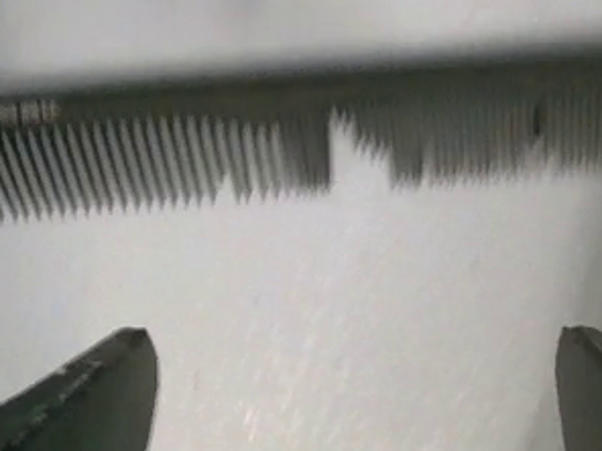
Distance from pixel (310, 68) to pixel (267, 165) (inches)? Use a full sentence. Measured in 3D, the distance from pixel (267, 165) to pixel (310, 68) is 0.9 inches.
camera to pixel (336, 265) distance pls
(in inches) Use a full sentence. The depth at pixel (336, 265) is 7.9 inches.
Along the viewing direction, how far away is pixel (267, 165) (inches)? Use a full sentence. The range from the camera to pixel (267, 165) is 7.4 inches.
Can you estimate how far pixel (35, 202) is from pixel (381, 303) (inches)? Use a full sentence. From pixel (381, 303) to pixel (35, 202) it is 3.2 inches.
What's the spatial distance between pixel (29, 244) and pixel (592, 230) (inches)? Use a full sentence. The 3D distance between pixel (29, 244) and pixel (592, 230) comes to 5.0 inches.
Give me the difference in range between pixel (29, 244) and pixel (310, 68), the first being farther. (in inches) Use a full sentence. Behind pixel (310, 68), at a greater camera distance, sits pixel (29, 244), by 1.1 inches.
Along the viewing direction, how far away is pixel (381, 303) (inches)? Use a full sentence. The camera sees pixel (381, 303) at a depth of 8.0 inches.
